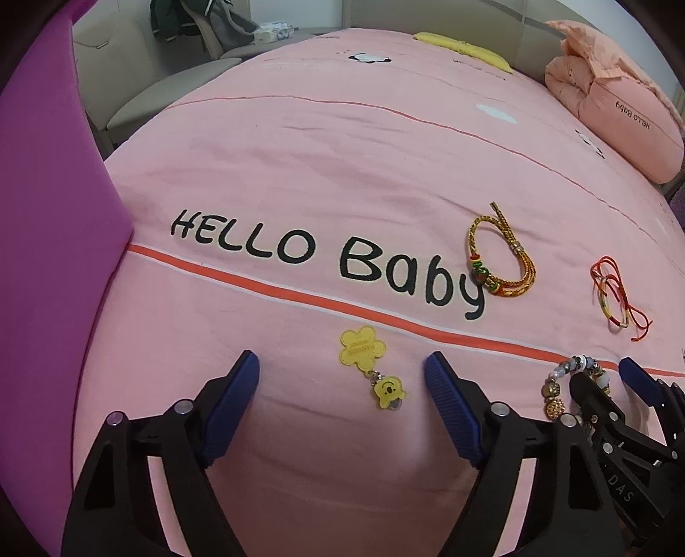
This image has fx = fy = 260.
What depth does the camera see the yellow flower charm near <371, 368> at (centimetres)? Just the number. 10.9
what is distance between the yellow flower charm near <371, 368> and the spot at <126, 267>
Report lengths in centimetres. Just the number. 16.3
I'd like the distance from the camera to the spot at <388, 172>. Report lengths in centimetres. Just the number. 17.6
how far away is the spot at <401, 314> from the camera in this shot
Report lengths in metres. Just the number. 0.122
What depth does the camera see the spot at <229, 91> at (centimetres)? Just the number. 28.2
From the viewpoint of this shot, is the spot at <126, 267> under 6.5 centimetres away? No.
